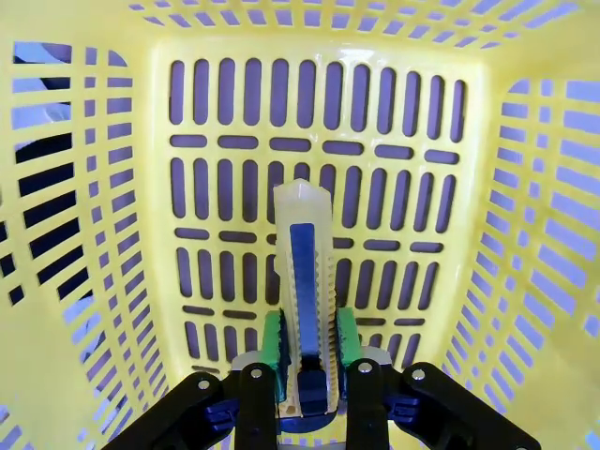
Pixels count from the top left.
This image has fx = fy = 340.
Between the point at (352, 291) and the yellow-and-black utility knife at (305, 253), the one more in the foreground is the yellow-and-black utility knife at (305, 253).
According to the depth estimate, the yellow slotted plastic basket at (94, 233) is 137 mm from the camera.
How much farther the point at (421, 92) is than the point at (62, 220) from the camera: 46 mm.
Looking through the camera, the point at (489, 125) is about 159 mm away.
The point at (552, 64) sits 104 mm from the camera.
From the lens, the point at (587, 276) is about 96 mm away.
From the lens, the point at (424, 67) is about 155 mm away.
